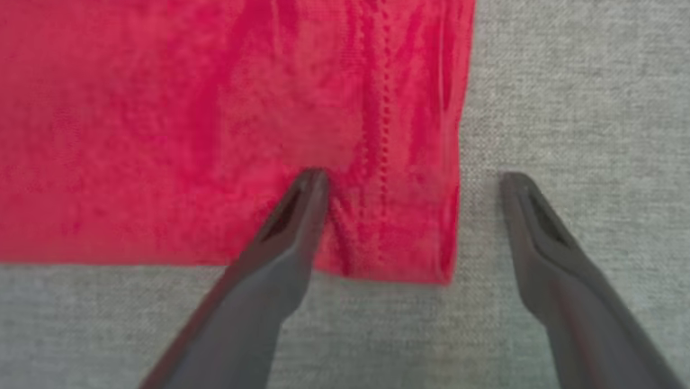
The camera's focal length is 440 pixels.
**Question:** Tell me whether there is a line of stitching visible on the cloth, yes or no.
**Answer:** Yes, stitching runs along the cloth near one of its edges.

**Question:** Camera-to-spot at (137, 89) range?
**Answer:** 103 mm

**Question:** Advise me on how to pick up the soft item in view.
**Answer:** Pinch it gently near an edge and lift slowly so it doesn't slip or bunch up.

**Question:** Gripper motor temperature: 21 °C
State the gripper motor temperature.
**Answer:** 21 °C

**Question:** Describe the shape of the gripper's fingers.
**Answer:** They are long and taper to narrow, rounded tips.

